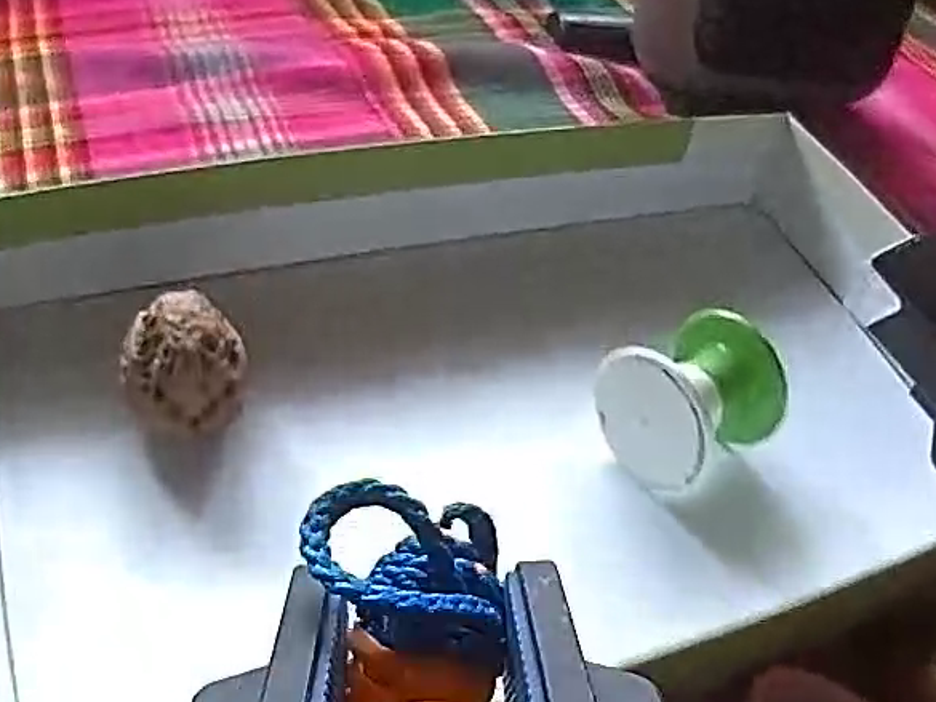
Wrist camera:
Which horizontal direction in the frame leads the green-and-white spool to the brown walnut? Left
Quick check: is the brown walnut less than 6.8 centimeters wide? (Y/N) Y
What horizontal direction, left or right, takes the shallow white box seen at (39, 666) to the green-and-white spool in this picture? Right
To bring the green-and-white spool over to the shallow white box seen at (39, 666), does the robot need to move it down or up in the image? Down
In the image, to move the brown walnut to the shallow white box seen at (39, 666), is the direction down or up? Down
